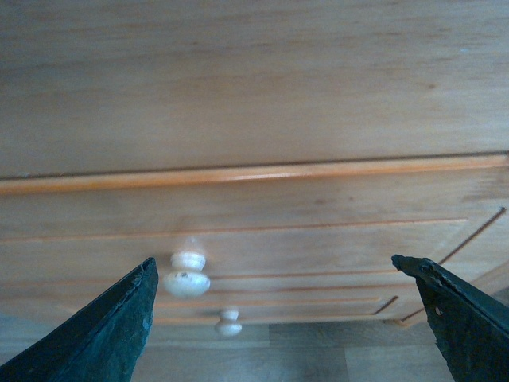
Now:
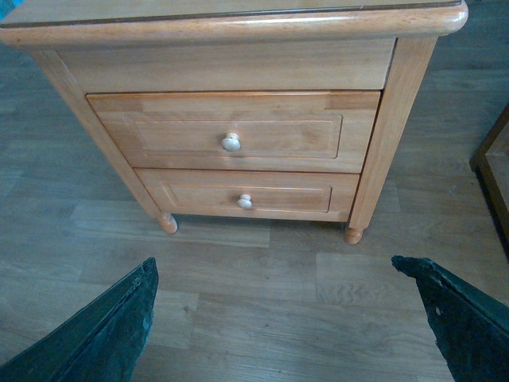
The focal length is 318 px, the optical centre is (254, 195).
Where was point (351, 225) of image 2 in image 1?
[406, 320]
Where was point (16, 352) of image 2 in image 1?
out of view
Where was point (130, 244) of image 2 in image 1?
hidden
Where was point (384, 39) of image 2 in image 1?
out of view
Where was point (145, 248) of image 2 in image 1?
hidden
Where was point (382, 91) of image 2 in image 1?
out of view
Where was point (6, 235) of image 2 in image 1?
out of view
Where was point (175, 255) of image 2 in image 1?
hidden
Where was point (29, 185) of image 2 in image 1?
out of view
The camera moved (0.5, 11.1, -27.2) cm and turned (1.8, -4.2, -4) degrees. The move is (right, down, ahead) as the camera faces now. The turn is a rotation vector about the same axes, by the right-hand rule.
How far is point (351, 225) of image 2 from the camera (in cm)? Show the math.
In image 1: (406, 320)
Lens distortion: small
Without the rotation = (406, 320) rotated by (-1.8, 4.2, 4) degrees = (428, 349)
Shift in y = 349 - 225 = 124 px
Pixels from centre = 349 - 195 = 154 px
Depth = (focal length * move down - pixels from centre * move ahead) / shift = (318 * 11.1 - 154 * (-27.2)) / 124 = (3529.8 - (-4188.8)) / 124 = 7718.6 / 124 = 62.2 cm
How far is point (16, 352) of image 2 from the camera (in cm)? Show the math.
In image 1: out of view, so can't triangulate
Depth by eye ~ 63.8 cm
